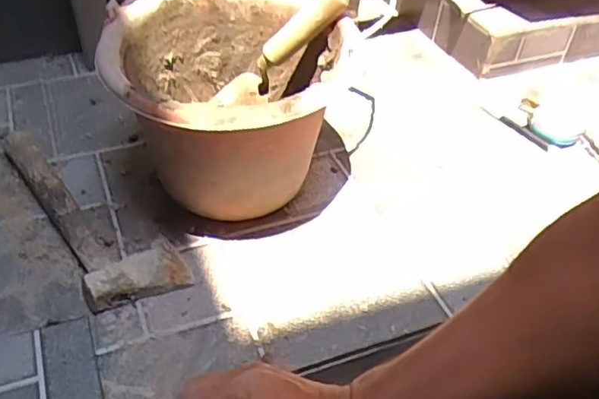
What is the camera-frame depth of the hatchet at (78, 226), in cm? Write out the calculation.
Opposite edges: (19, 131), (115, 307)
Actual span across the line of sight ≈ 23.5 cm
Span in pixels = √((115 − 19)² + (307 − 131)²) = 200 px
Focal length ≈ 600 px
Depth = focal length × actual span / span in pixels = 600 × 23.5 / 200 = 70.5 cm
